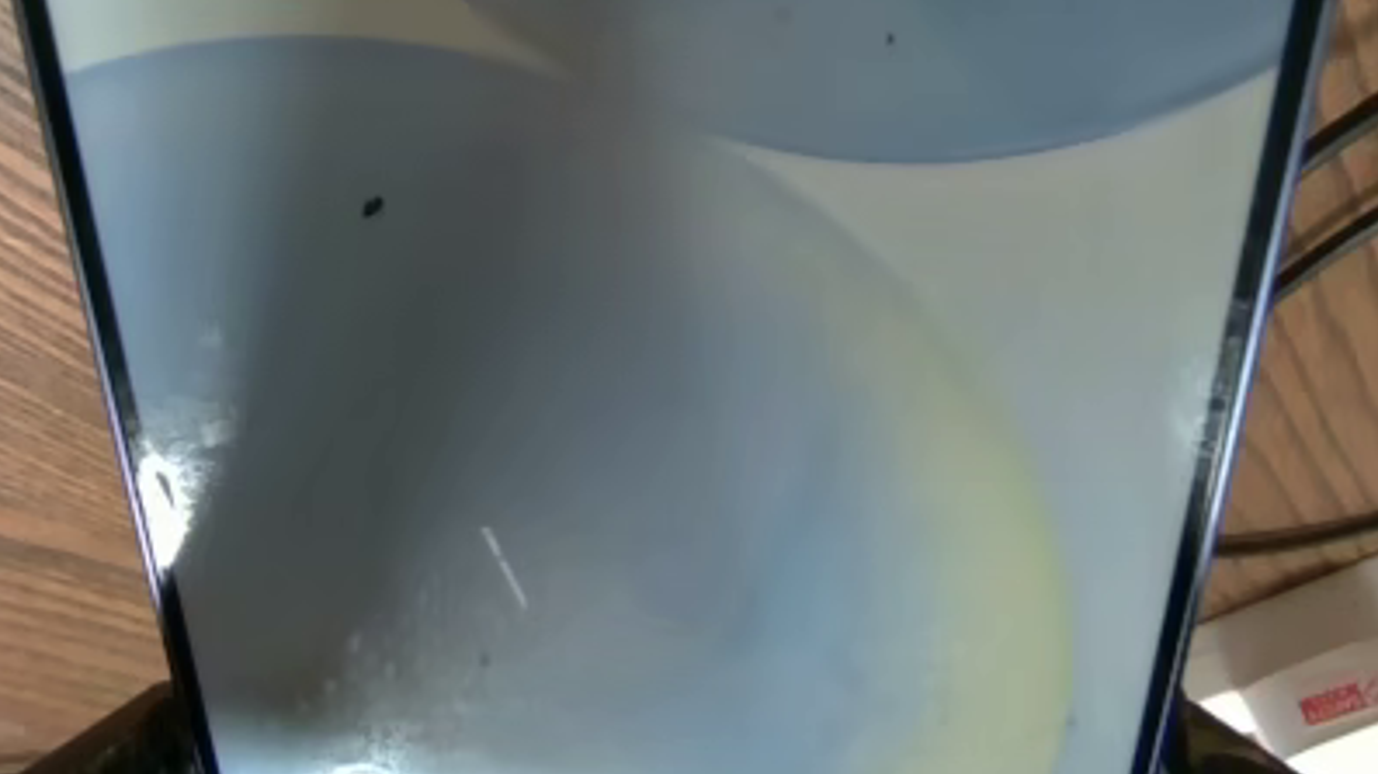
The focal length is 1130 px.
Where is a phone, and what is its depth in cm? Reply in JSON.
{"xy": [671, 102], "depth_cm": 6.8}
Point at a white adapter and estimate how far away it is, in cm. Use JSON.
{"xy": [1310, 664], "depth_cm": 33.6}
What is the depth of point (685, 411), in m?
0.076
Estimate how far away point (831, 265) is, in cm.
7.2
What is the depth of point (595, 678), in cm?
8.5
